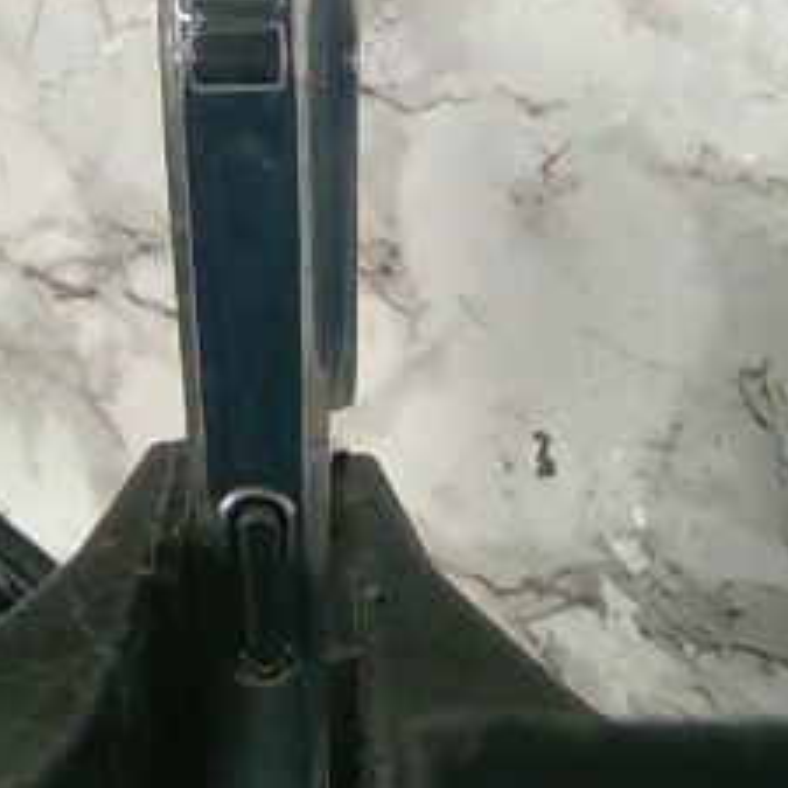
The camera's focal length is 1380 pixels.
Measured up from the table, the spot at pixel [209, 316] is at 17.6 cm.
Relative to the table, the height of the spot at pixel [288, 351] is 17.1 cm.
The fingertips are 13.3 cm off the table.
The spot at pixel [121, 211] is 0.0 cm above the table.
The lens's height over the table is 24.8 cm.
